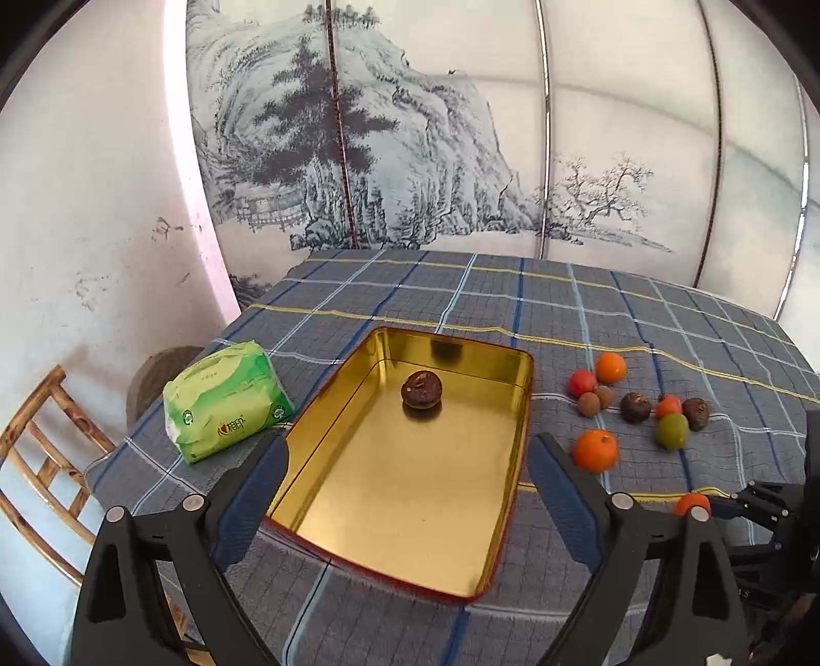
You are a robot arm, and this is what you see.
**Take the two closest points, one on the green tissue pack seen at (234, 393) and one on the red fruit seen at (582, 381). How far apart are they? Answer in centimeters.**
29.1

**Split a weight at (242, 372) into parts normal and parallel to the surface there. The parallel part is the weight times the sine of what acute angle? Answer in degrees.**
24

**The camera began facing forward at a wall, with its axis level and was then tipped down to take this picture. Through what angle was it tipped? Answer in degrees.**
34

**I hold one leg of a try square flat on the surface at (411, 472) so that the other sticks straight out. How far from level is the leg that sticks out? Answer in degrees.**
90

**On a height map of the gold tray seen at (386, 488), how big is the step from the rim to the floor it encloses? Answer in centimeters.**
4.2

